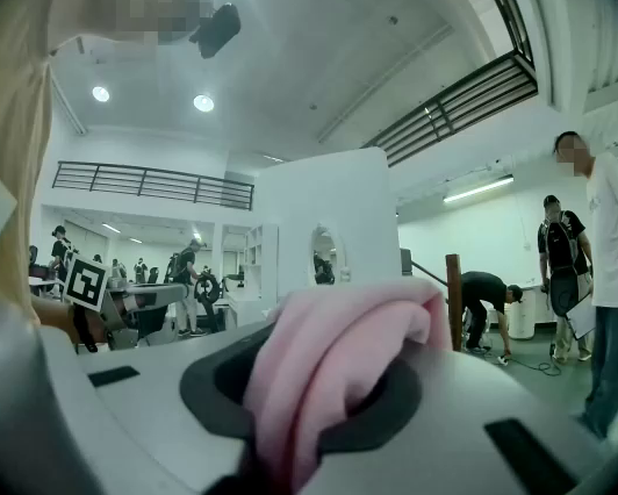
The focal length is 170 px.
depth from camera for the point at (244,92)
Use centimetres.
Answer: 378.8
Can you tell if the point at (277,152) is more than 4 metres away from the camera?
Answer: Yep
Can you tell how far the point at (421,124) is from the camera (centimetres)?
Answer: 227.5
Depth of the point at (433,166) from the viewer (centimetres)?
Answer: 215.3
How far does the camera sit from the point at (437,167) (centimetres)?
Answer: 211.7
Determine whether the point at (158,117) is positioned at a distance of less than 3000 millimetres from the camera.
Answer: Nope
